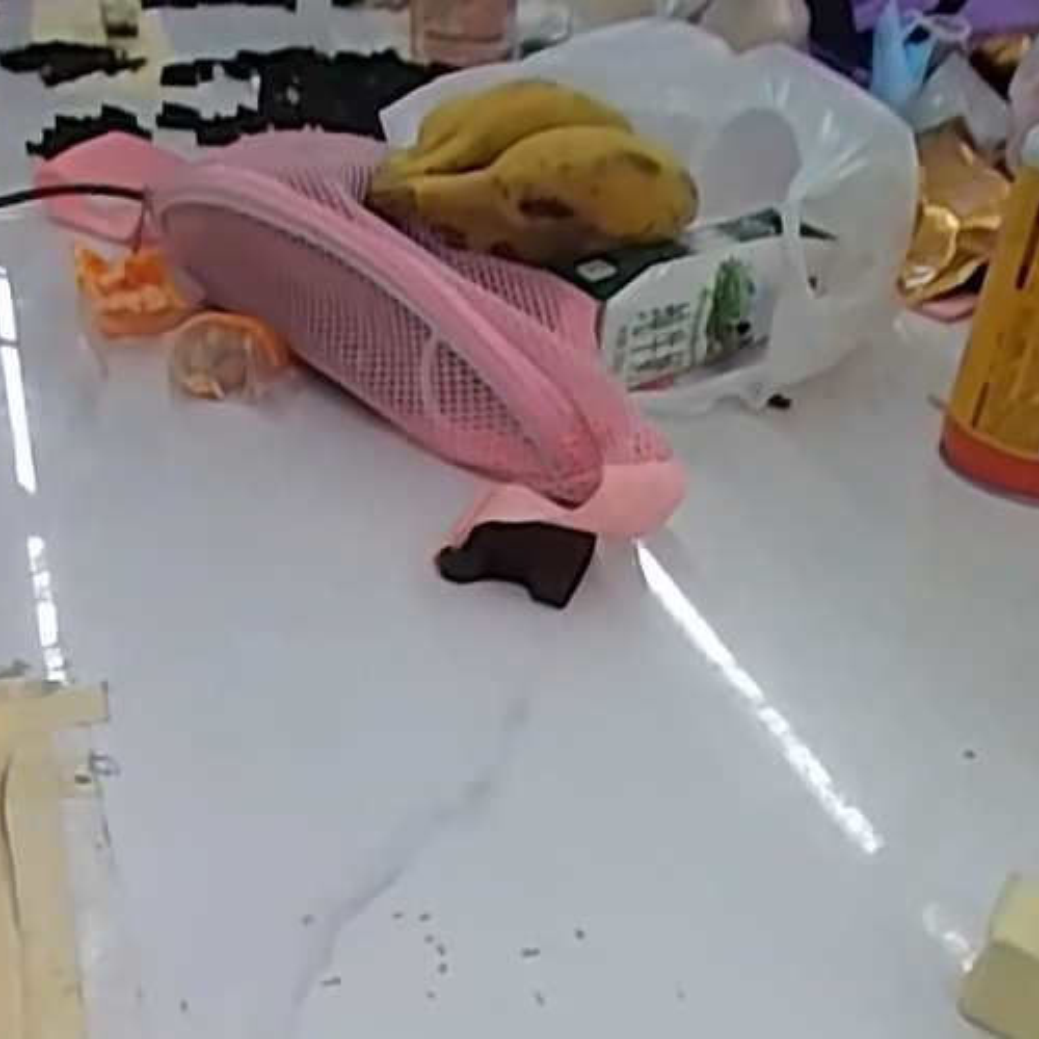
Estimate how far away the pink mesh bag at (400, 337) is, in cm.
54.9
